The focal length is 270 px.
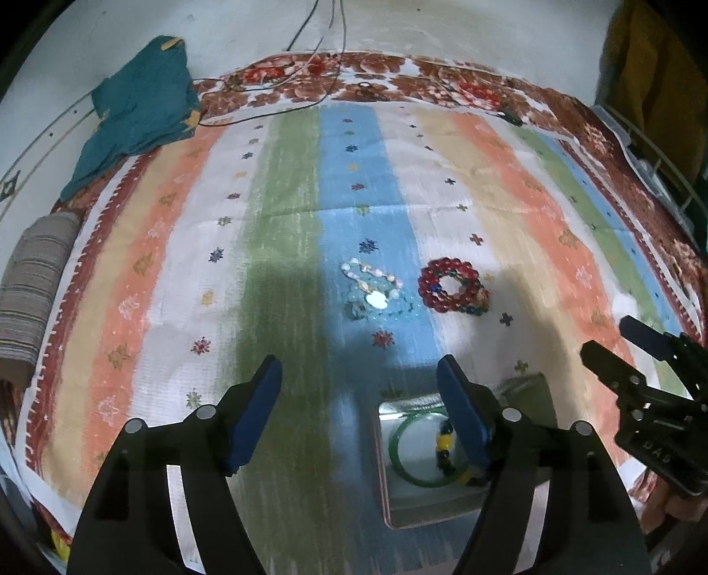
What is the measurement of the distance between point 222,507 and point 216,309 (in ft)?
0.842

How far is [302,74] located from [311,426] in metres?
0.899

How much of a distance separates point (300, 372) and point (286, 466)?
87 mm

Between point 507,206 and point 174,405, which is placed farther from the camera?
point 507,206

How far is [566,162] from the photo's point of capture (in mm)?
512

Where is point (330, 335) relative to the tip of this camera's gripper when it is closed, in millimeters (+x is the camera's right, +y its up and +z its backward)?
(-27, -7, -128)

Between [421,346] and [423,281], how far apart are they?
0.249ft

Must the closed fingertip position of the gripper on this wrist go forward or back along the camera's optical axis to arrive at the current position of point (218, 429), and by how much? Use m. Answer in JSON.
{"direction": "back", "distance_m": 0.063}

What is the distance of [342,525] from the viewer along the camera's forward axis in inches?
6.25

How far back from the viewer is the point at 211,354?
0.237 m

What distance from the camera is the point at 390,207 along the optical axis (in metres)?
0.352

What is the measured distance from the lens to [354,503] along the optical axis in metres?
0.172

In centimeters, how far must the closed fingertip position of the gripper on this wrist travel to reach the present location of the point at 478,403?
6.4

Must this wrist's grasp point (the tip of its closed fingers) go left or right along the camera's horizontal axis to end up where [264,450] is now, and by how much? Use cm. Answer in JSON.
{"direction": "left", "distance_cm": 8.0}

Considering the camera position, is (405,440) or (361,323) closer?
(405,440)

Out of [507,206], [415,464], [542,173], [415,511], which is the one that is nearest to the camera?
[415,511]

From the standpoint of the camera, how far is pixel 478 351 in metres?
0.254

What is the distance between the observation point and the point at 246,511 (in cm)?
15.9

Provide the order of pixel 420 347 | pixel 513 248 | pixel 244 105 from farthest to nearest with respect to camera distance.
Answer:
pixel 244 105
pixel 513 248
pixel 420 347

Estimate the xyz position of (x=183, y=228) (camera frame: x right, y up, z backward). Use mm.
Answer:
(-250, 90, -323)

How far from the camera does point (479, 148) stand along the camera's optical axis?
46.4cm

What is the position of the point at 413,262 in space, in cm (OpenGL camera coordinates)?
(6.2, 3.4, -30.8)

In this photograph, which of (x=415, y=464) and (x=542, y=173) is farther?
(x=542, y=173)

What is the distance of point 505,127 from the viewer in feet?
1.803

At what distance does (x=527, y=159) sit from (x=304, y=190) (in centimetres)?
49.0

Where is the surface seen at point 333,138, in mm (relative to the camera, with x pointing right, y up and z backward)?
(-47, 286, -450)

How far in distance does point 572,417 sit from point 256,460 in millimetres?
321
